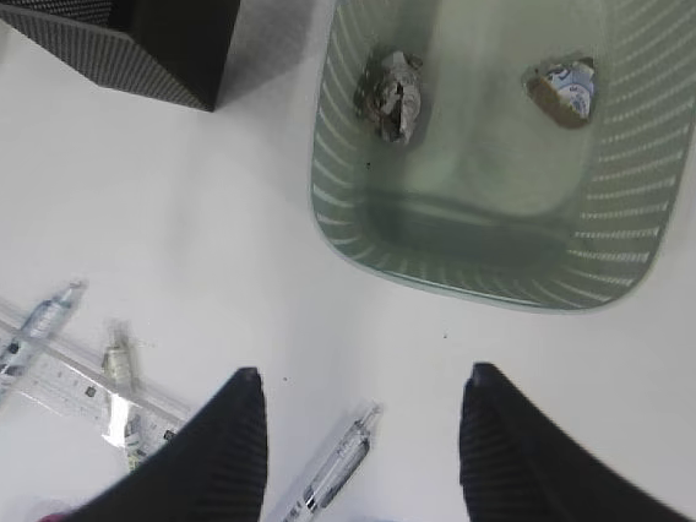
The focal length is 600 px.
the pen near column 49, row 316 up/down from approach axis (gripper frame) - down 9.9 cm
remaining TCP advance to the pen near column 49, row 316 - 20.2 cm
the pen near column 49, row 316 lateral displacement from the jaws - left 17.2 cm
